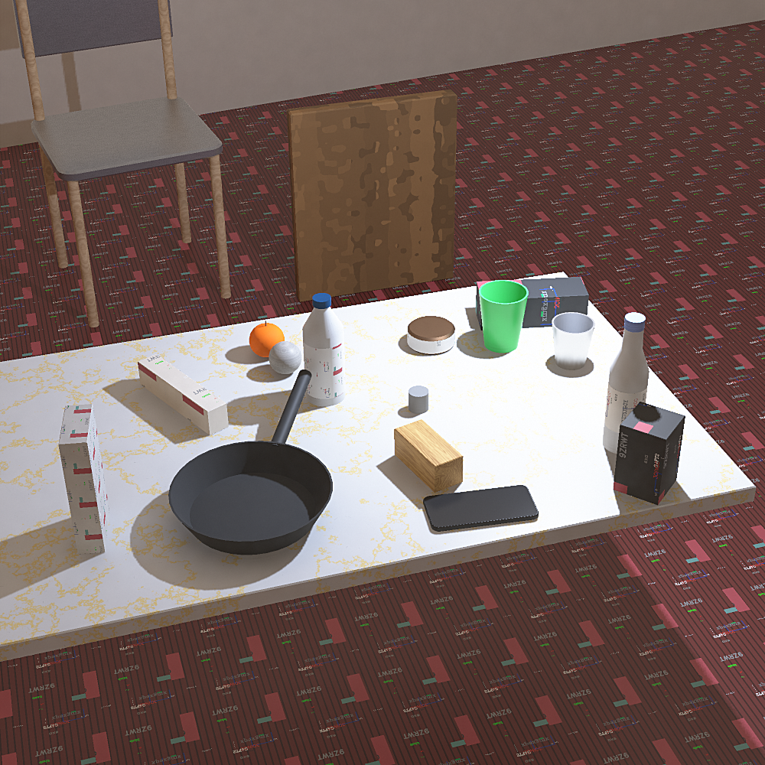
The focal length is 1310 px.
The box at (x=183, y=394) is approximately 0.06 m in width.
The estimated distance from the box at (x=183, y=394) to the bottle at (x=324, y=353) is 0.24 m.
The width across the can at (x=431, y=335) works out to 0.08 m.
Edge to edge, the bottle at (x=324, y=353) spans 0.06 m.
